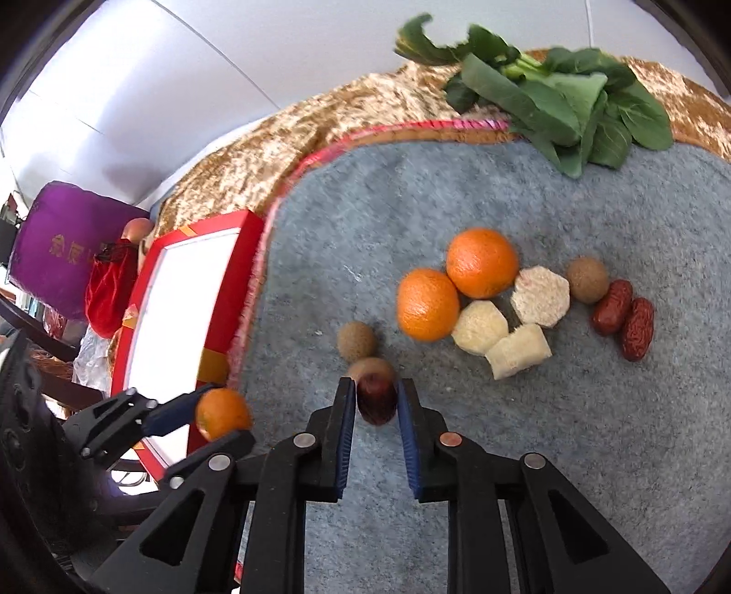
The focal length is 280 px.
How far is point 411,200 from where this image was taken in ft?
0.529

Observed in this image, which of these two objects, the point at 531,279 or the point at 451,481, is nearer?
the point at 451,481

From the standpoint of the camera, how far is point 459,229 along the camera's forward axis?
0.483ft

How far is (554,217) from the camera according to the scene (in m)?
0.118

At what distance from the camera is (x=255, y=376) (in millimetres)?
186

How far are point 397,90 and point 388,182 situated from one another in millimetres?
119

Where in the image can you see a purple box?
(60,246)

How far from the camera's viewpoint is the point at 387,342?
158 mm

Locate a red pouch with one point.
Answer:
(109, 287)

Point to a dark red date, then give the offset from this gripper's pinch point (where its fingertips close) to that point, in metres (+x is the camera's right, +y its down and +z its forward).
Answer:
[375,397], offset (0.000, 0.000, -0.012)

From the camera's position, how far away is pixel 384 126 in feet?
0.579

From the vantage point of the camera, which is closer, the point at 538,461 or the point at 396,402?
the point at 538,461

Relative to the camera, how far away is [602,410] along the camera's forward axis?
91mm

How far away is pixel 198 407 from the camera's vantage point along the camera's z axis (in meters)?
0.129

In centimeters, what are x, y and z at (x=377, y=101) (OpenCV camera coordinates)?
(0.5, -20.3, 21.2)

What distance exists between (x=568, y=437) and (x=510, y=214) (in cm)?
11.8

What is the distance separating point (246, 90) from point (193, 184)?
0.163 meters

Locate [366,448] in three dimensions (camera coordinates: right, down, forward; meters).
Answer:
(-0.003, 0.071, 0.138)

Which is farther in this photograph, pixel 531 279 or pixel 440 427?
pixel 531 279

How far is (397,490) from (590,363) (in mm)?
114
